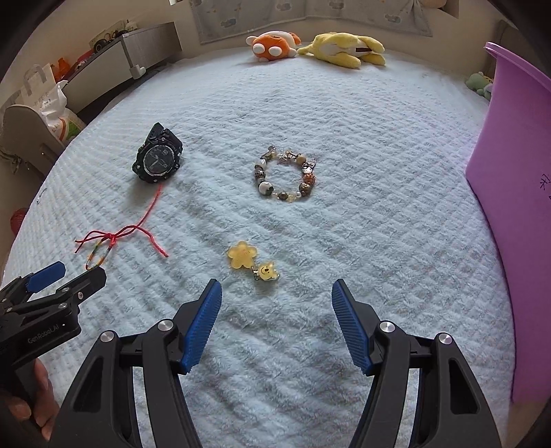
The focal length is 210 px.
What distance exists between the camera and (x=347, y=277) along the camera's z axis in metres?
0.14

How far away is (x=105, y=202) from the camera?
0.21 meters

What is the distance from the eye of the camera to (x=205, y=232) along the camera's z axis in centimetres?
16.6

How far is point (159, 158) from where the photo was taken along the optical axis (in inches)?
8.03

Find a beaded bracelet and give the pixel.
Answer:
[286, 176]

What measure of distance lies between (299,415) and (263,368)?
0.132 feet

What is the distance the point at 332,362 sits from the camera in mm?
109

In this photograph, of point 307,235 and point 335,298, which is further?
point 307,235

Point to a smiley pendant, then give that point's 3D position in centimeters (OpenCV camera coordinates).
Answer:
(251, 262), at (-1.7, 1.9, 14.6)

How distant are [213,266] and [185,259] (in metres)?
0.03

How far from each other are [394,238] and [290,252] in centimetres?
8.4

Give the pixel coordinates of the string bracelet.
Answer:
(100, 257)

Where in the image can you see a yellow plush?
(344,48)

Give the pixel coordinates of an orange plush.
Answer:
[274, 41]

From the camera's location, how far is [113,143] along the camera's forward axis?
304 millimetres

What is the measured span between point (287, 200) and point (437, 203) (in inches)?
5.99

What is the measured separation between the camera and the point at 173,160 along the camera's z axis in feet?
0.70

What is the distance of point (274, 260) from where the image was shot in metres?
0.15

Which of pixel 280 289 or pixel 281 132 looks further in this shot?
pixel 281 132

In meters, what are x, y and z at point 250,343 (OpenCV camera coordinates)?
(-0.017, 0.068, 0.120)

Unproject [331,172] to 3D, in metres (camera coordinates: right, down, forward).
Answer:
(0.052, -0.061, 0.192)

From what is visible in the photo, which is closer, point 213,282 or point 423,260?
point 213,282

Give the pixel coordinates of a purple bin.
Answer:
(513, 165)
